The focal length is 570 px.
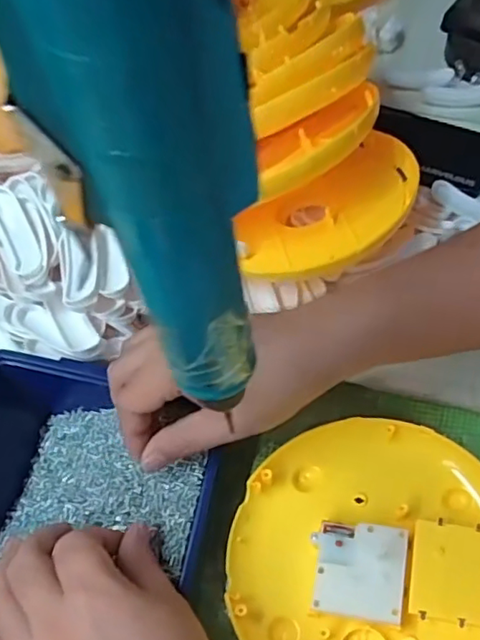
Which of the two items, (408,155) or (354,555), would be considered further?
(408,155)

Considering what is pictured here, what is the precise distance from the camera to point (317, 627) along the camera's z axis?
0.322 m

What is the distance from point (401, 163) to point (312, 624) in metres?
0.370

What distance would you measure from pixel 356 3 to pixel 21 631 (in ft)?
2.209

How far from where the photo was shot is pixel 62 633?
258mm

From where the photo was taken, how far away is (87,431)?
410 mm

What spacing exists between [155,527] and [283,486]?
0.088 m

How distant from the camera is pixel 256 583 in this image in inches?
13.40

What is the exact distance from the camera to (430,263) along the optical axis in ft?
1.114

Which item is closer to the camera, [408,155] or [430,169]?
[408,155]

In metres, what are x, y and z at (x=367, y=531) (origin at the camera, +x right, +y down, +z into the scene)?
(0.079, 0.130, 0.330)

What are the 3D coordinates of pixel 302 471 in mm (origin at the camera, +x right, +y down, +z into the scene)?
(44, 106, 382)

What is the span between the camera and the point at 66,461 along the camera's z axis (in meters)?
0.402

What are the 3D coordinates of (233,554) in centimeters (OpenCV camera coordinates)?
(-0.5, 15.1, 34.8)

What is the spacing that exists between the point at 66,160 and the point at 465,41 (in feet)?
1.925

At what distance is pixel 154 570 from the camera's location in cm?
31.0

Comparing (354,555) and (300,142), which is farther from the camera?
(300,142)

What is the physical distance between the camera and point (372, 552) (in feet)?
1.060

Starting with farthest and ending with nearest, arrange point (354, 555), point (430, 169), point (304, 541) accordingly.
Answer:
point (430, 169) > point (304, 541) > point (354, 555)

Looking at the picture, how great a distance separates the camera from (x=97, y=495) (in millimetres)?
370

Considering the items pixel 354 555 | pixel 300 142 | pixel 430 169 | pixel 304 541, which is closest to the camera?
pixel 354 555

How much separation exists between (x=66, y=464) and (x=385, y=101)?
1.546ft

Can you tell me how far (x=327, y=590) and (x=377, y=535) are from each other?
46 mm
